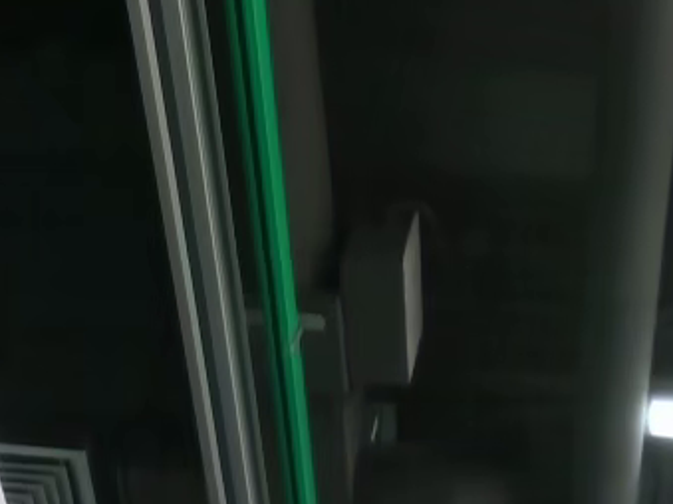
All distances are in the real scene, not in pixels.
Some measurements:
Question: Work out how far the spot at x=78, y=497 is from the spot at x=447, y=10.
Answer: Around 161 cm, point to point.

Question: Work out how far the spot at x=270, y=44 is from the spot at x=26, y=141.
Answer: Around 66 cm, point to point.

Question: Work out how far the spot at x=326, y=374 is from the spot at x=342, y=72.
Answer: Around 66 cm, point to point.

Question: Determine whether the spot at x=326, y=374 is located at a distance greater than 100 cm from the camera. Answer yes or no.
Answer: Yes.

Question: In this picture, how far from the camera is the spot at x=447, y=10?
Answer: Maybe 242 cm.

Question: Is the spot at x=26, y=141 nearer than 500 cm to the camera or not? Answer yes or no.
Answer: Yes.

